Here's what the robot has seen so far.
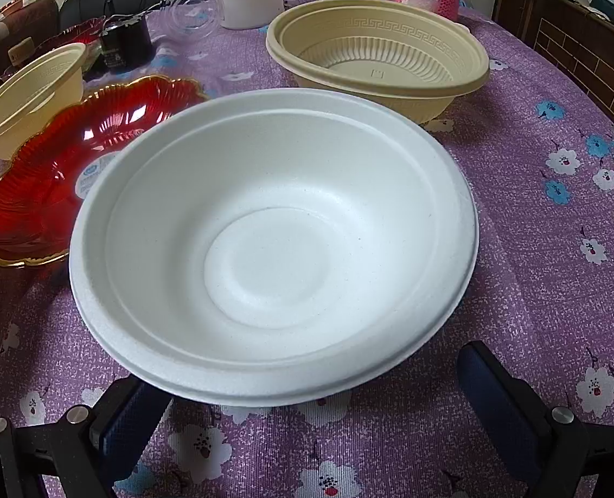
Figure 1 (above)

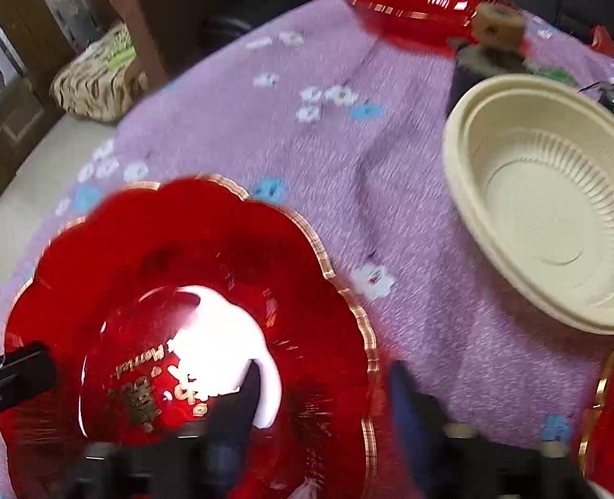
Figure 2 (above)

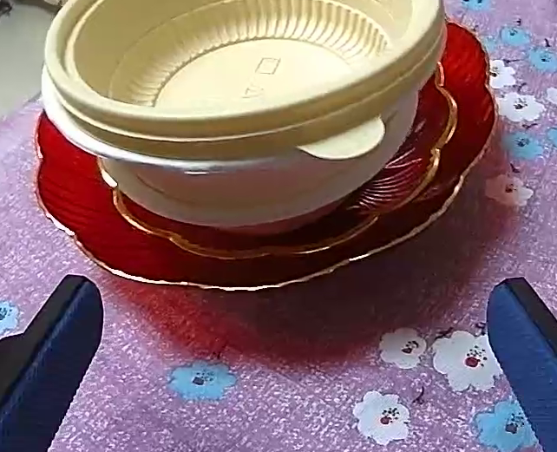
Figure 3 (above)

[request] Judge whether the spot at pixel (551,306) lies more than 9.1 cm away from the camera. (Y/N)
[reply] Y
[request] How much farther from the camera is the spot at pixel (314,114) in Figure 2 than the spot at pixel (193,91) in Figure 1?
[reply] 3.2 cm
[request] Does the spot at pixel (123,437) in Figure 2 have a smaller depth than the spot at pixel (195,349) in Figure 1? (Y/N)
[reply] N
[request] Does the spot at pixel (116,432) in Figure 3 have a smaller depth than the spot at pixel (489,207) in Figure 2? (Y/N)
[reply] N
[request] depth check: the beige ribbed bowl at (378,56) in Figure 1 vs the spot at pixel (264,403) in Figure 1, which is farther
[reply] the beige ribbed bowl at (378,56) in Figure 1
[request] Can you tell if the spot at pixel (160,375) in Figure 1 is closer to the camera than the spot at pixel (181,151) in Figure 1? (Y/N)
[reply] Y
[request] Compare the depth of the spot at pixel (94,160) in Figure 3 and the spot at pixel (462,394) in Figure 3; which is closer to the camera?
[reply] the spot at pixel (462,394) in Figure 3
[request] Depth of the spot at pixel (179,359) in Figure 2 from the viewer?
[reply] around 14.7 cm
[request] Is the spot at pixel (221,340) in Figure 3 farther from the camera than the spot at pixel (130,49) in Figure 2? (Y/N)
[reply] N
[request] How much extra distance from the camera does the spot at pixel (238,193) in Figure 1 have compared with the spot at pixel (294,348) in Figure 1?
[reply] around 3.6 cm
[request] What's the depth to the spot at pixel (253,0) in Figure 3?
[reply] around 23.0 cm
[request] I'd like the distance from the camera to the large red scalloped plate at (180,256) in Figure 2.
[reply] around 16.1 cm
